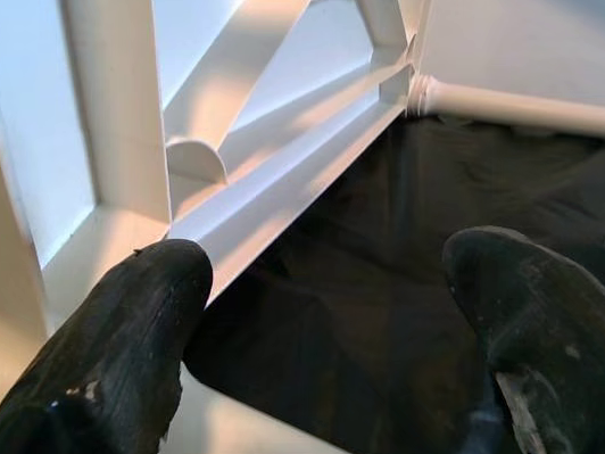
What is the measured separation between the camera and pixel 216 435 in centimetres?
13.4

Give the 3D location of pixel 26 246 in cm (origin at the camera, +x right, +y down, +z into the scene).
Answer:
(-7.6, 0.5, 12.4)

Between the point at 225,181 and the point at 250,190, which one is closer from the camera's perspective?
the point at 225,181

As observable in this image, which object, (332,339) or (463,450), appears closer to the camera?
(463,450)

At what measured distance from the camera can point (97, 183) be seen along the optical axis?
0.176 m

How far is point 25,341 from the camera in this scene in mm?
142

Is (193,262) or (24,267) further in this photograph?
(24,267)

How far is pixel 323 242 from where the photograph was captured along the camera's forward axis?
11.73 inches

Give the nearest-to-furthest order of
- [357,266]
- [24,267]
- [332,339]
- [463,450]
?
[24,267] → [463,450] → [332,339] → [357,266]

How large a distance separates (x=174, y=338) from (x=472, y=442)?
0.142 meters

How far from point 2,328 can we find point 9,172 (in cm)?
6.0

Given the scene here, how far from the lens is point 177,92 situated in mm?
205

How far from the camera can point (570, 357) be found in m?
0.065

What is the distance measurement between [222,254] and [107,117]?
0.379ft

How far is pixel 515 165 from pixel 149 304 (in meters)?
0.418

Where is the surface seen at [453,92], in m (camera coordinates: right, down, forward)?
(0.168, -0.150, 0.512)

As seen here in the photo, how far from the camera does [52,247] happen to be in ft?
0.545

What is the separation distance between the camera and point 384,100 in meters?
0.525

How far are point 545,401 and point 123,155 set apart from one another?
148 mm

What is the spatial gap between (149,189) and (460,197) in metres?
0.264

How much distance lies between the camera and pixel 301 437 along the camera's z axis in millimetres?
138

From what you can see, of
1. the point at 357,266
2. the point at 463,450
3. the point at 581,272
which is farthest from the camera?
the point at 357,266

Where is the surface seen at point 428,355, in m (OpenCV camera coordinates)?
(0.056, 0.057, 0.210)
